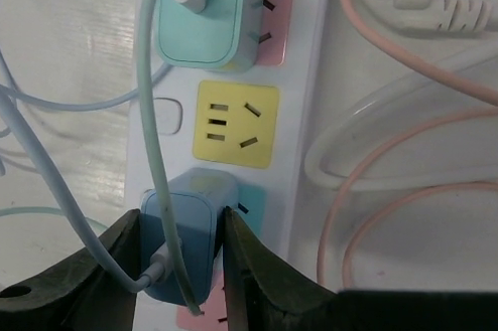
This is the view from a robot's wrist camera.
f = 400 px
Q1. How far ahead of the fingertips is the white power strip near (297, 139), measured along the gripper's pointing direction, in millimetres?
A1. Close to 35 mm.

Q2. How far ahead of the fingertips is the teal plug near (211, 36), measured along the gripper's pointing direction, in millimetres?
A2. Close to 29 mm.

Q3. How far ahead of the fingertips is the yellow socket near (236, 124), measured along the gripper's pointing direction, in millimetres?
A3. Close to 41 mm.

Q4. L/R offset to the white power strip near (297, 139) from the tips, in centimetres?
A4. Something like 4.7 cm right.

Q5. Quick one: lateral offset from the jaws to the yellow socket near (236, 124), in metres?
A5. 0.022 m right, more or less.

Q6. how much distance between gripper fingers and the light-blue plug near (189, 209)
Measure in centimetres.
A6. Something like 2.0 cm.

